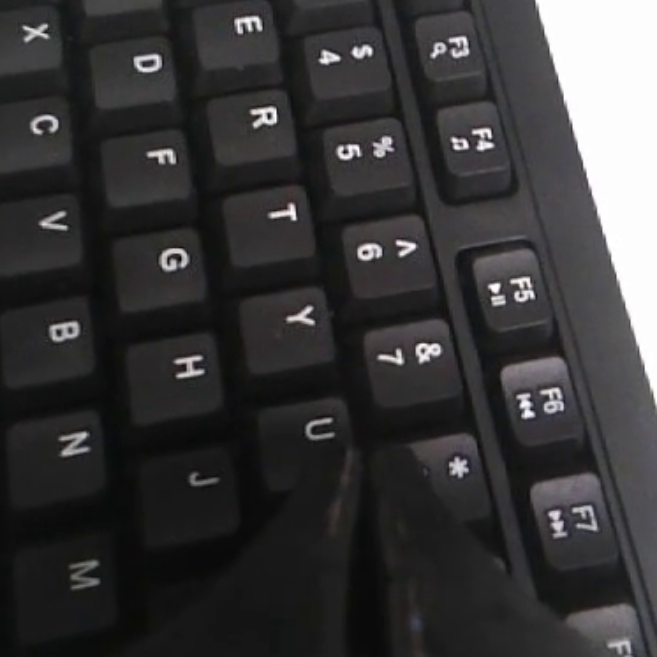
How far is the keyboard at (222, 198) from me, looking through this camera? Give it in cm. Answer in JSON.
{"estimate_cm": 14.9}

On which side, left or right, of the fingers is the keyboard? Answer in JSON.
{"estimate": "left"}

My hand camera: how far up or down to the keyboard from my aim? Give it in cm. Answer in JSON. Positive means up.
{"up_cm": 4.0}

